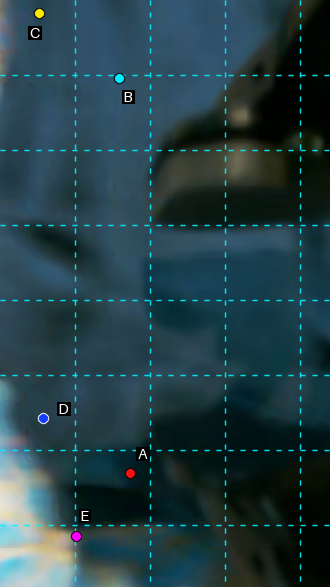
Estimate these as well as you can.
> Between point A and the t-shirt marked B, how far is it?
12.6 cm
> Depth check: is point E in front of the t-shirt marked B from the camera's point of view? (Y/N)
Y
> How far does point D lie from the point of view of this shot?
13.8 cm
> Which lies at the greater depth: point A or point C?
point C
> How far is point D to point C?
12.9 cm
